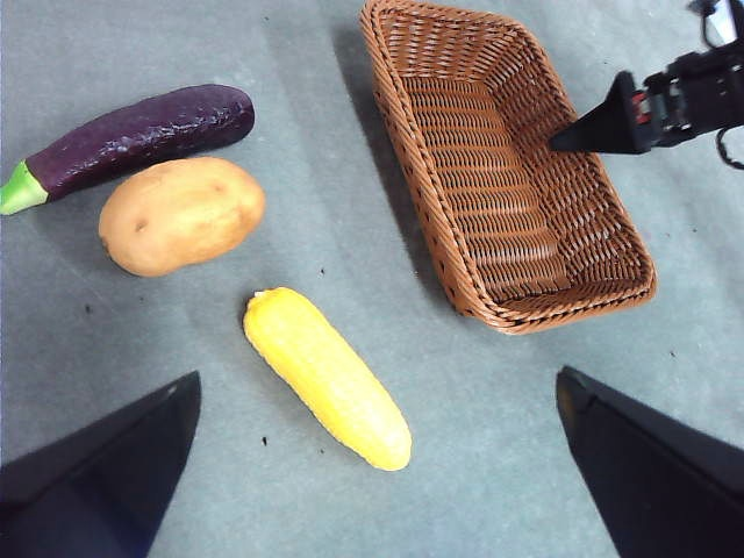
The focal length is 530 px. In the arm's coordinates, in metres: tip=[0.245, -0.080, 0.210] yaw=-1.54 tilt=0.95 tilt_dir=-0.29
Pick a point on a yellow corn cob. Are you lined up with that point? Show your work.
Yellow corn cob: pixel (328, 374)
Where the gripper would land if it went straight down: (237, 498)
Error right in the image ≈ 0.036 m
Error up in the image ≈ 0.062 m
Image right, in the arm's axes = (cos(yaw), sin(yaw)) = (cos(-1.54), sin(-1.54)) = (0.031, -1.000)
Image up, in the arm's axes = (-sin(yaw), cos(yaw)) = (1.000, 0.031)
Move = error right · image right + error up · image up = 0.036 · (0.031, -1.000) + 0.062 · (1.000, 0.031) = (0.063, -0.034) m
Goal = tip + move = (0.245, -0.080) + (0.063, -0.034) = (0.308, -0.114) m
Length of the move = √(0.063² + (-0.034)²) = 0.072 m
Lined up (within 0.02 m)? 0.072 ≥ 0.02, so no
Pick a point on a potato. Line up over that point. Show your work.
Potato: pixel (180, 214)
Where the gripper would land if it went straight down: (237, 498)
Error right in the image ≈ -0.059 m
Error up in the image ≈ 0.135 m
Image right, in the arm's axes = (cos(yaw), sin(yaw)) = (cos(-1.54), sin(-1.54)) = (0.031, -1.000)
Image up, in the arm's axes = (-sin(yaw), cos(yaw)) = (1.000, 0.031)
Move = error right · image right + error up · image up = -0.059 · (0.031, -1.000) + 0.135 · (1.000, 0.031) = (0.133, 0.063) m
Goal = tip + move = (0.245, -0.080) + (0.133, 0.063) = (0.378, -0.017) m
Length of the move = √(0.133² + 0.063²) = 0.147 m
Lined up before moving (within 0.02 m)? 0.147 ≥ 0.02, so no
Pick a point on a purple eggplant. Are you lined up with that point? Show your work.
Purple eggplant: pixel (141, 138)
Where the gripper would land if it went straight down: (237, 498)
Error right in the image ≈ -0.090 m
Error up in the image ≈ 0.196 m
Image right, in the arm's axes = (cos(yaw), sin(yaw)) = (cos(-1.54), sin(-1.54)) = (0.031, -1.000)
Image up, in the arm's axes = (-sin(yaw), cos(yaw)) = (1.000, 0.031)
Move = error right · image right + error up · image up = -0.090 · (0.031, -1.000) + 0.196 · (1.000, 0.031) = (0.193, 0.096) m
Goal = tip + move = (0.245, -0.080) + (0.193, 0.096) = (0.438, 0.016) m
Length of the move = √(0.193² + 0.096²) = 0.216 m
Lined up (within 0.02 m)? 0.216 ≥ 0.02, so no
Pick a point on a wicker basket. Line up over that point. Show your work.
Wicker basket: pixel (488, 302)
Where the gripper would land if it went straight down: (237, 498)
Error right in the image ≈ 0.136 m
Error up in the image ≈ 0.117 m
Image right, in the arm's axes = (cos(yaw), sin(yaw)) = (cos(-1.54), sin(-1.54)) = (0.031, -1.000)
Image up, in the arm's axes = (-sin(yaw), cos(yaw)) = (1.000, 0.031)
Move = error right · image right + error up · image up = 0.136 · (0.031, -1.000) + 0.117 · (1.000, 0.031) = (0.121, -0.132) m
Goal = tip + move = (0.245, -0.080) + (0.121, -0.132) = (0.366, -0.212) m
Length of the move = √(0.121² + (-0.132)²) = 0.179 m
Lined up before moving (within 0.02 m)? 0.179 ≥ 0.02, so no
